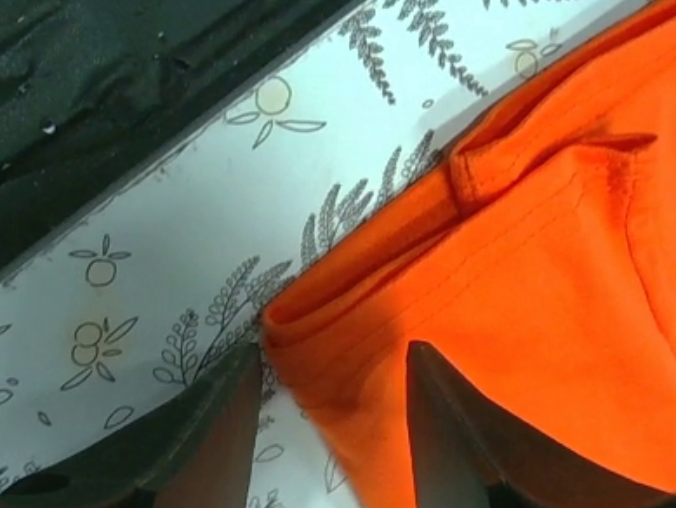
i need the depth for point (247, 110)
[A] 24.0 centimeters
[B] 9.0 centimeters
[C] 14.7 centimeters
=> [C]
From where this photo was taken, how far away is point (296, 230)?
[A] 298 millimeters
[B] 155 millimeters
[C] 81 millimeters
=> [B]
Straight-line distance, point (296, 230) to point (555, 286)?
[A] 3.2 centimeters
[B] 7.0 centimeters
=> [B]
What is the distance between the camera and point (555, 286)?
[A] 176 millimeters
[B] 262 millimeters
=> [A]
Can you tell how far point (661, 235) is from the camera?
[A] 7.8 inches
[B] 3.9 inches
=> [A]
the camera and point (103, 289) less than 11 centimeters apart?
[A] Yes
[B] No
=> [B]
